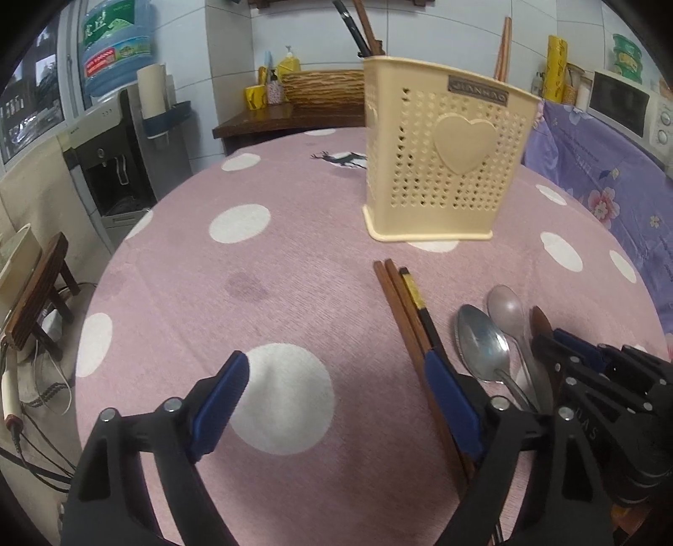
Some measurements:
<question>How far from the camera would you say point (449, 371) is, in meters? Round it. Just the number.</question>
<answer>0.09</answer>
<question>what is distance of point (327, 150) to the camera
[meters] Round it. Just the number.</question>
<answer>0.40</answer>
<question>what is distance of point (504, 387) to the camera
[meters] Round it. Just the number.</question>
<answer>0.13</answer>
